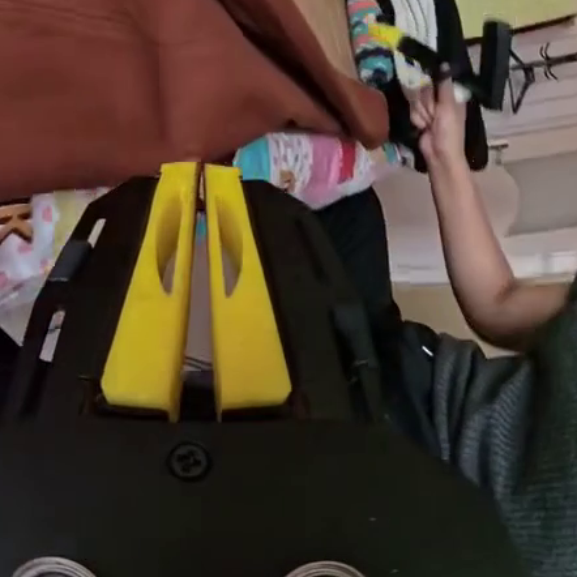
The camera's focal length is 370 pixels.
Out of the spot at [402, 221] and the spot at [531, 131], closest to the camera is the spot at [531, 131].
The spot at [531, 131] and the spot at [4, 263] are 9.1 feet apart.
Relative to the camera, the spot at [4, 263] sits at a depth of 0.5 feet.
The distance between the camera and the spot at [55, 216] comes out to 0.6 feet.
